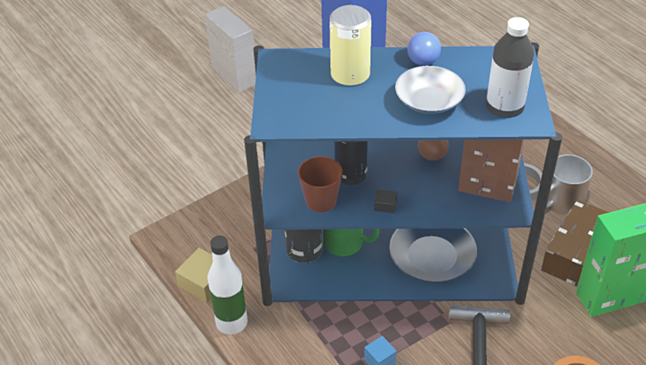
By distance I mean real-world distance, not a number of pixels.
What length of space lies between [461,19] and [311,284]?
2.46m

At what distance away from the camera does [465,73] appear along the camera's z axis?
1546mm

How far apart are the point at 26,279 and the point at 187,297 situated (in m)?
1.44

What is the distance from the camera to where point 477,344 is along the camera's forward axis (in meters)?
1.64

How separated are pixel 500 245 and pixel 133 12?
8.789 feet

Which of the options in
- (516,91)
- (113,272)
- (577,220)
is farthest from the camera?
(113,272)

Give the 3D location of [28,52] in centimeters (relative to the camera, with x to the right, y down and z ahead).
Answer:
(-124.9, -55.1, 386.7)

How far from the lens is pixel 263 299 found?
68.18 inches

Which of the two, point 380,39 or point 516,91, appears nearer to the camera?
point 516,91

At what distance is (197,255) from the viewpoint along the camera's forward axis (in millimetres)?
1776

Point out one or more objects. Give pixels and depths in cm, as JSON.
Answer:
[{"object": "bottle", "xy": [510, 71], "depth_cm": 139.7}, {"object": "box", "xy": [571, 243], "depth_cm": 175.2}]

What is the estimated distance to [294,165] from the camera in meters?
1.70

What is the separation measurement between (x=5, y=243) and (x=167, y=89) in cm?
93.1

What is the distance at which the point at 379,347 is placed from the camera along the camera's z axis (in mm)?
1624

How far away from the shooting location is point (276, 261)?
1.81 metres

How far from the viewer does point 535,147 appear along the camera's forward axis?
2033mm

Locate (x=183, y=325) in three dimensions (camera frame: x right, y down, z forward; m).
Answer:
(-0.440, 0.450, 2.871)

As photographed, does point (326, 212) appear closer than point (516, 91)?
No
